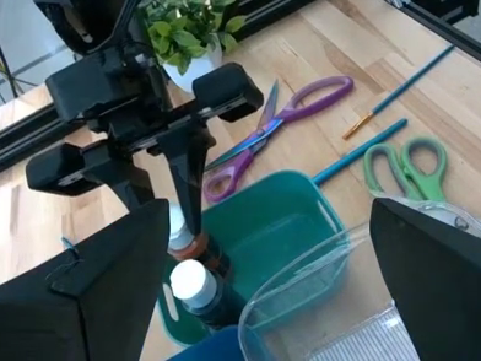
narrower than 0.02 m, the white cap at [195, 286]? Yes or no?
no

i need the depth for the white cap at [195, 286]
Somewhere near 0.262 m.

